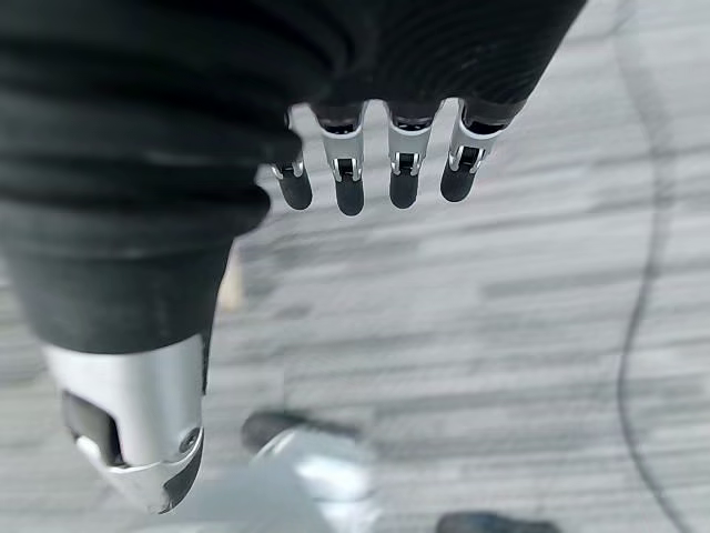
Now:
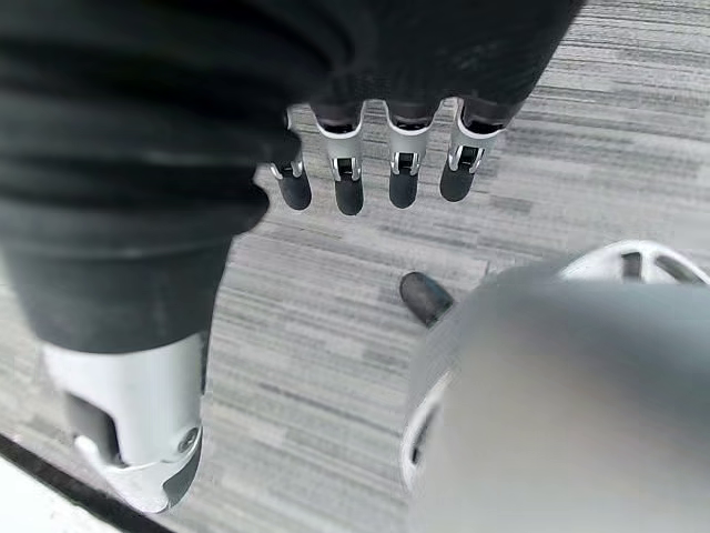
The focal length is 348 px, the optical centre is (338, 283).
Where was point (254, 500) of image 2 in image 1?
out of view
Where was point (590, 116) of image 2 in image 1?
[330, 223]
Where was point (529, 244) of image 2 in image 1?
[315, 341]
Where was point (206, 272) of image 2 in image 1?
on the gripper
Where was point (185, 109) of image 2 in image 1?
on the gripper
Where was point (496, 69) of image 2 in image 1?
on the gripper
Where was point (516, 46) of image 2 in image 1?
on the gripper
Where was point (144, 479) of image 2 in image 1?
on the gripper
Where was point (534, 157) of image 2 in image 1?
[299, 266]
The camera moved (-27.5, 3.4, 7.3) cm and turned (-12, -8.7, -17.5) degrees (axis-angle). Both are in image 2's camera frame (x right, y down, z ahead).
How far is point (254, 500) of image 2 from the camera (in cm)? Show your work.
In image 1: out of view, so can't triangulate
Estimated depth ≈ 67.7 cm
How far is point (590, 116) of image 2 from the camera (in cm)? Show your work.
In image 1: (330, 223)
Lens distortion: small
With the camera's turn undone = (330, 223) rotated by (12, 8.7, 17.5) degrees = (415, 153)
Shift in x = 415 − 590 = -175 px
Pixels from centre = 415 − 338 = 77 px
Depth = (focal length × move right − pixels from centre × move ahead) / shift = (348 × (-27.5) − 77 × 7.3) / (-175) = (-9570 − 562.1) / (-175) = -10132.1 / (-175) = 57.9 cm
